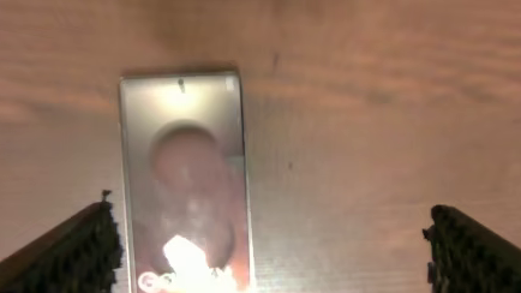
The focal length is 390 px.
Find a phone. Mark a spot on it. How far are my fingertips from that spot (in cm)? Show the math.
Where the fingertips would meet: pixel (281, 227), depth ≈ 9.5 cm
Phone: pixel (187, 207), depth ≈ 25.8 cm
Ahead = object depth - fingertip depth = 25.8 - 9.5 = 16.3 cm
Right of the fingertips ≈ -6.4 cm
Down from the fingertips ≈ 4.4 cm
Distance = √(ahead² + right² + down²) = √(16.3² + (-6.4)² + 4.4²) = 18.1 cm
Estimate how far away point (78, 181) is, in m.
0.245
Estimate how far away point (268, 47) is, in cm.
27.0
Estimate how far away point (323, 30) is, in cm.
27.8
